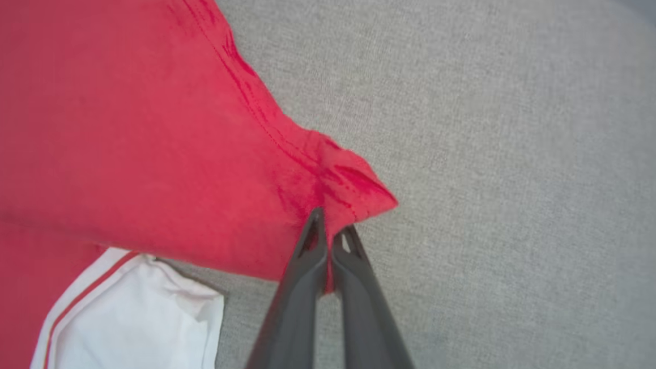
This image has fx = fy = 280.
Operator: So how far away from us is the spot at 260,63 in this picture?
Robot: 18.0cm.
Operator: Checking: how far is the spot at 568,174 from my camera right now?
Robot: 19.3cm.
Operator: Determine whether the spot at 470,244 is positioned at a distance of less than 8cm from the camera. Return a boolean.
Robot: False
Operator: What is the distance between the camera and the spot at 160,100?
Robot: 16.3cm.
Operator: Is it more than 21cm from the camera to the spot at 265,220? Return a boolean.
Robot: False
